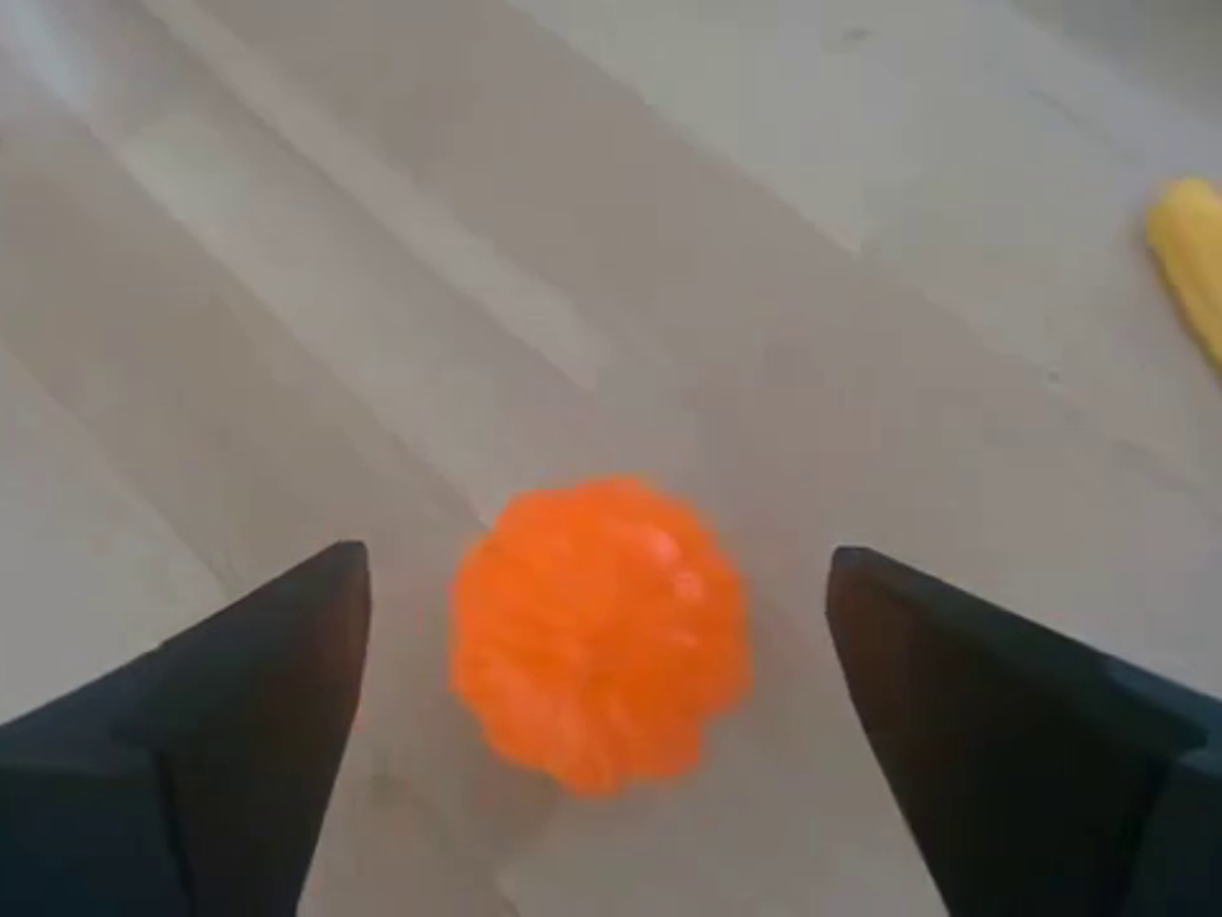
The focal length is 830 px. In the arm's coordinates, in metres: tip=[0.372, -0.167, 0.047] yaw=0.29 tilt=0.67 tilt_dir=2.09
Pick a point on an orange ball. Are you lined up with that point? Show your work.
Orange ball: at (596, 632)
Spot straight below the gripper: (624, 614)
Gap right in the picture: about -0.004 m
Gap up in the picture: about -0.003 m
Picture right, in the arm's axes = (cos(yaw), sin(yaw)) = (cos(0.29), sin(0.29)) = (0.958, 0.286)
Picture up, in the arm's axes = (-sin(yaw), cos(yaw)) = (-0.286, 0.958)
Move = gap right * picture right + gap up * picture up = -0.004 * (0.958, 0.286) + (-0.003) * (-0.286, 0.958) = (-0.003, -0.004) m
New position = tip + move = (0.372, -0.167) + (-0.003, -0.004) = (0.369, -0.171) m
Distance to move = sqrt((-0.003)^2 + (-0.004)^2) = 0.005 m
Lined up (within 0.02 m)? 0.005 < 0.02, so yes
